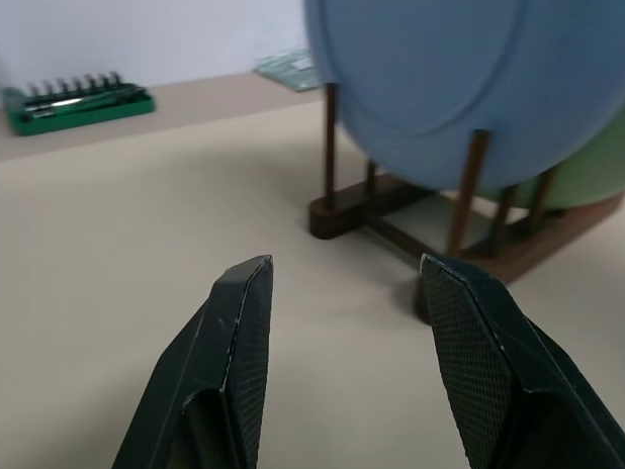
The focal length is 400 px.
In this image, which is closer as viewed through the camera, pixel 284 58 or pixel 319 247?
pixel 319 247

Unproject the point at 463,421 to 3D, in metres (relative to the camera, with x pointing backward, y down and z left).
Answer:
(-0.078, 0.037, -0.030)

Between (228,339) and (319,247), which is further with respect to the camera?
(319,247)

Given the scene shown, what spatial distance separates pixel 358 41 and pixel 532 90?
0.325 feet

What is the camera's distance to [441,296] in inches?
3.59

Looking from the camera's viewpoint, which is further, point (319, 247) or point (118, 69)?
point (118, 69)

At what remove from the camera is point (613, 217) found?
0.285 meters

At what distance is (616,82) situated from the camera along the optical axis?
0.139 m

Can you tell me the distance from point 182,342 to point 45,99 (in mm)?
534

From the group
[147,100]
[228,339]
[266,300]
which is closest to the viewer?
[228,339]

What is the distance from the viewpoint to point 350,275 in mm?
230

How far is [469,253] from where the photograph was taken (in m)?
0.217

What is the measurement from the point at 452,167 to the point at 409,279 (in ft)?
0.227

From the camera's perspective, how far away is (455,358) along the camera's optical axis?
0.082 metres

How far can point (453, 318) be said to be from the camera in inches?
3.25

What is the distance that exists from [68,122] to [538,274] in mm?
496

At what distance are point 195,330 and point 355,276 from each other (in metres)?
0.167

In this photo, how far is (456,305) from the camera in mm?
81

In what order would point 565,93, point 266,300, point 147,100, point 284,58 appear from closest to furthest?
point 266,300
point 565,93
point 147,100
point 284,58

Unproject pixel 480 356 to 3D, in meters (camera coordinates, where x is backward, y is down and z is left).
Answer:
(-0.069, 0.021, -0.029)

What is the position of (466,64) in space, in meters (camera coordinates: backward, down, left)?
(-0.164, -0.071, -0.064)

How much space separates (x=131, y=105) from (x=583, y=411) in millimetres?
524

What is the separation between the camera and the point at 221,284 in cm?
7.9
